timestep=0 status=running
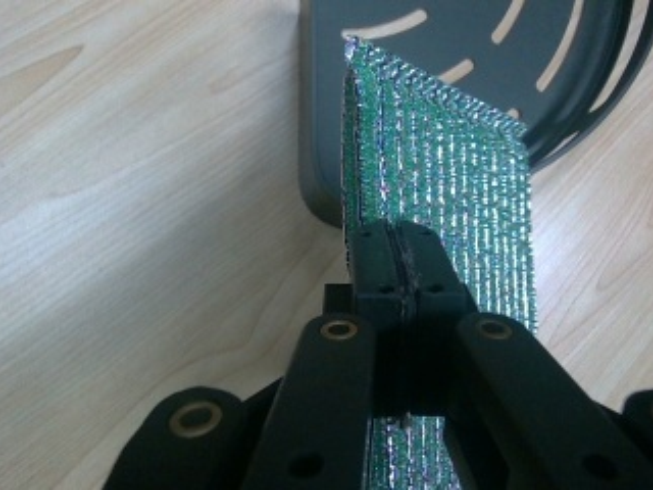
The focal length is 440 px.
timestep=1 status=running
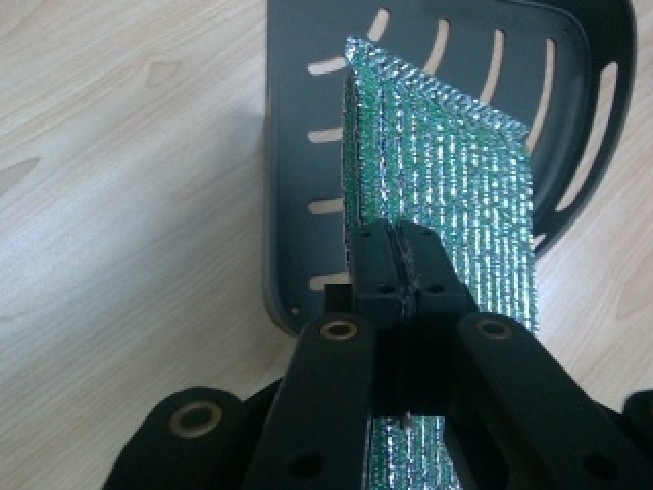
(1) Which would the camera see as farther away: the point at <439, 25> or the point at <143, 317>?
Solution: The point at <439, 25>
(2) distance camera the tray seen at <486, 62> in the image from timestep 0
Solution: Approximately 262 mm
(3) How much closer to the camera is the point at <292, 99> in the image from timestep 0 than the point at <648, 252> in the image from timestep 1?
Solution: 47 mm
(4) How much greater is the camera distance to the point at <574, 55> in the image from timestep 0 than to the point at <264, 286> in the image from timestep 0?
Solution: Approximately 53 mm
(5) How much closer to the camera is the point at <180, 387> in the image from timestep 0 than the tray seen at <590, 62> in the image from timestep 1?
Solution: 87 mm
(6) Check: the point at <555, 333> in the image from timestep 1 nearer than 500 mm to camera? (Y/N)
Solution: Y
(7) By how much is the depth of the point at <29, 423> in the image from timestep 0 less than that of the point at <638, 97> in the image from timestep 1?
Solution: 114 mm
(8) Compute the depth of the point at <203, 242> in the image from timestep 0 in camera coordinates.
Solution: Approximately 219 mm
